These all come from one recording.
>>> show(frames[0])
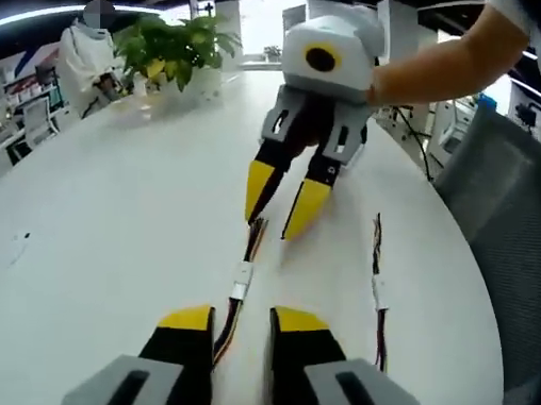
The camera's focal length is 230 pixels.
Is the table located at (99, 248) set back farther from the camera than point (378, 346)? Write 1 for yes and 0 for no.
1

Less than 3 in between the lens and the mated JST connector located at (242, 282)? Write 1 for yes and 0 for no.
0

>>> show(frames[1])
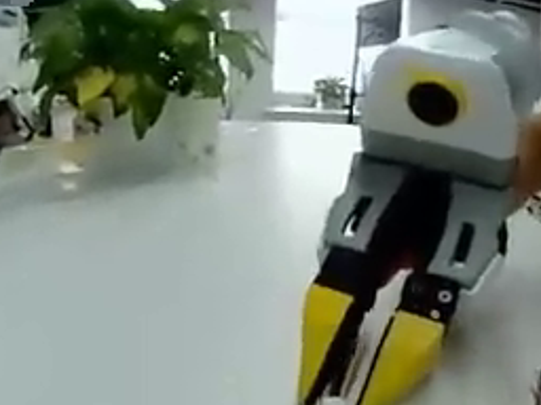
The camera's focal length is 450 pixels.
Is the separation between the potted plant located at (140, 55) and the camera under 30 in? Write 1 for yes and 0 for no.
1

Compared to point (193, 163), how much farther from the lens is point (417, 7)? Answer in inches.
161.7 in

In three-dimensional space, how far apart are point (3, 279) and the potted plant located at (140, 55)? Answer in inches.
15.0 in

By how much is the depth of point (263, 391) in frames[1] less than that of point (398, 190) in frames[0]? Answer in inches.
4.0 in

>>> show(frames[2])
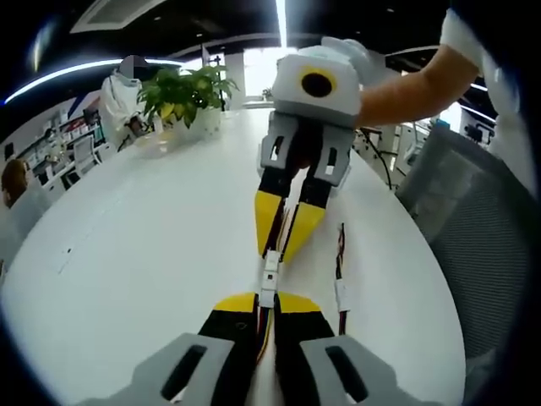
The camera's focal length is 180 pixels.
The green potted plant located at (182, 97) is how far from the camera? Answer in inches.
17.5 in

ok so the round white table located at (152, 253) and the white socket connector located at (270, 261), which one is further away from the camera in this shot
the round white table

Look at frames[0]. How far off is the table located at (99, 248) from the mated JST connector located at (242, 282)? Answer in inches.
6.2 in

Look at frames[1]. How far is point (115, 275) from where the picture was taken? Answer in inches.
11.9 in

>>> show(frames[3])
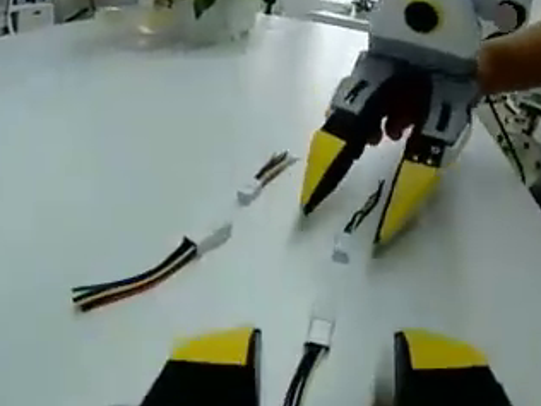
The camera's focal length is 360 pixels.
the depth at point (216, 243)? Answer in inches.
7.5 in

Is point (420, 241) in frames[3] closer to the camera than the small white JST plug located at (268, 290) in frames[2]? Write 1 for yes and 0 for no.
0

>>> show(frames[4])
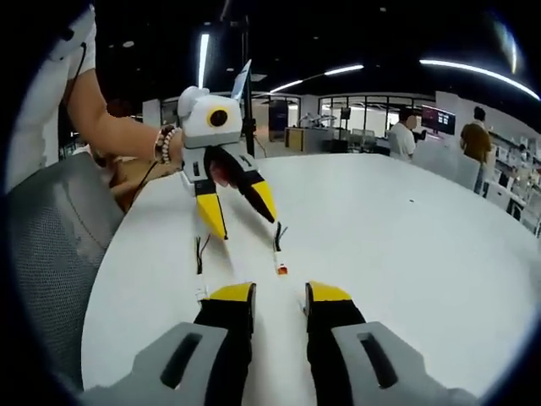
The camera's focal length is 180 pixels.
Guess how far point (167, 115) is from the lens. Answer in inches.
171.6 in

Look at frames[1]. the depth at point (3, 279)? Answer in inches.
12.0 in

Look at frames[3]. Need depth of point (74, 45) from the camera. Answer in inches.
24.8 in

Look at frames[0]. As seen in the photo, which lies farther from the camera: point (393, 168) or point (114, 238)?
point (393, 168)

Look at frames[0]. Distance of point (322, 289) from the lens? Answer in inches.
6.5 in

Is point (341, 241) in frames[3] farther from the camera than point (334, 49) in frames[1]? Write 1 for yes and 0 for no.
0

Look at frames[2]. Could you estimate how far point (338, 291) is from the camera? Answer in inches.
5.6 in

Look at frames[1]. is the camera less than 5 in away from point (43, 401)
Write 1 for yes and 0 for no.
0

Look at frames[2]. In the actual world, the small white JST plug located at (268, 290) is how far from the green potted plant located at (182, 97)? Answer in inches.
23.8 in

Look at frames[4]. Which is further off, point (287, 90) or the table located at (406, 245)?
point (287, 90)

